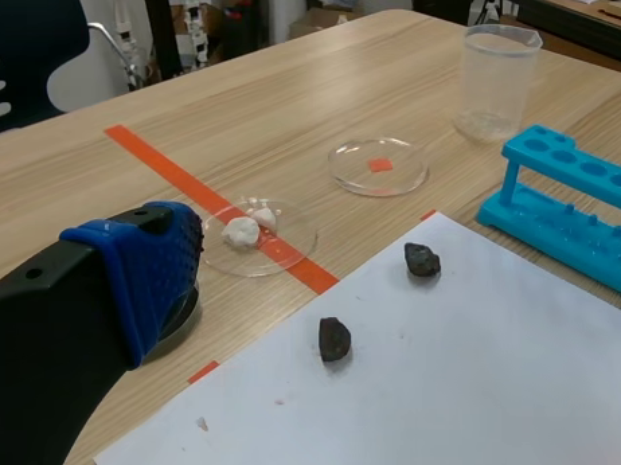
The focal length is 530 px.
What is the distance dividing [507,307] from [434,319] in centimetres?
5.2

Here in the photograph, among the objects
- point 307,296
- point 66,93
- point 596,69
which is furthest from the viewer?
point 66,93

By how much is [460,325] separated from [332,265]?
101mm

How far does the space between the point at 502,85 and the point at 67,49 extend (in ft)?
2.937

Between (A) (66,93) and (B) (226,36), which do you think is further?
(B) (226,36)

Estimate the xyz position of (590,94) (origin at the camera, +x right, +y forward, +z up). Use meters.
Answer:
(0.333, 0.598, 0.164)

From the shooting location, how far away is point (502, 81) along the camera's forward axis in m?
0.469

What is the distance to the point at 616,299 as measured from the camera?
34.9 cm

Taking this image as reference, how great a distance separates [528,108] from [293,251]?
0.347m

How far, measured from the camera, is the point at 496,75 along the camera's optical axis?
46.6 cm

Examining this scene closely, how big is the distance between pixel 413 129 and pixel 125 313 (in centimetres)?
47.8

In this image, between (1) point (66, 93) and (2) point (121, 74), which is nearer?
(1) point (66, 93)

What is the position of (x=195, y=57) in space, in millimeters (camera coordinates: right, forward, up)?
(-422, 1983, 651)

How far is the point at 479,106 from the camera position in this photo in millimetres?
495

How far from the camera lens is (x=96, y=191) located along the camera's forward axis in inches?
18.16

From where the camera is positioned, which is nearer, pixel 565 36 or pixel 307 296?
pixel 307 296

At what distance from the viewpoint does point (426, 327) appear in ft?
1.102

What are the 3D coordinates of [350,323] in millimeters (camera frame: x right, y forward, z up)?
(26, 341, -58)

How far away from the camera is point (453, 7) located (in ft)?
7.100

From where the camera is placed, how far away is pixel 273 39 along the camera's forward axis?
2.341 metres

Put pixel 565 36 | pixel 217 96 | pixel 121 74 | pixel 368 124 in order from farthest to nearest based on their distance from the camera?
pixel 121 74 → pixel 565 36 → pixel 217 96 → pixel 368 124

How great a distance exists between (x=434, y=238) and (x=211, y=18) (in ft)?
6.435

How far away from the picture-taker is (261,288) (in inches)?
14.48
